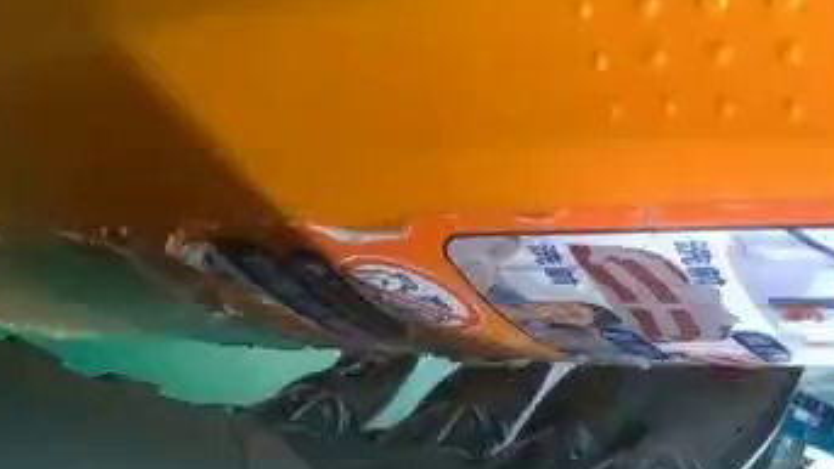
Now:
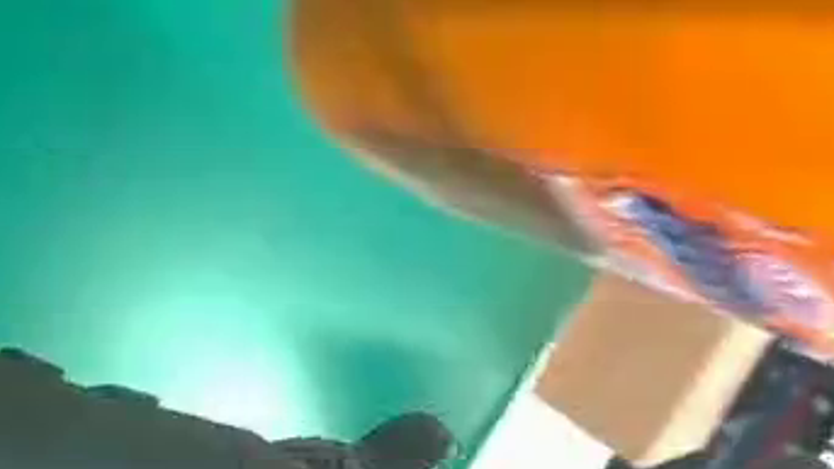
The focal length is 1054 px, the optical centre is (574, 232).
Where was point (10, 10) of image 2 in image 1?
out of view
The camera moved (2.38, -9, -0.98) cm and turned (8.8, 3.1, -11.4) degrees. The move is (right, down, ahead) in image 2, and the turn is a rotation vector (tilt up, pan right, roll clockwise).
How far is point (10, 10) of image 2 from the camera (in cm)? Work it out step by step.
Same point in image 1: out of view, so can't triangulate
Estimated depth ≈ 29.7 cm
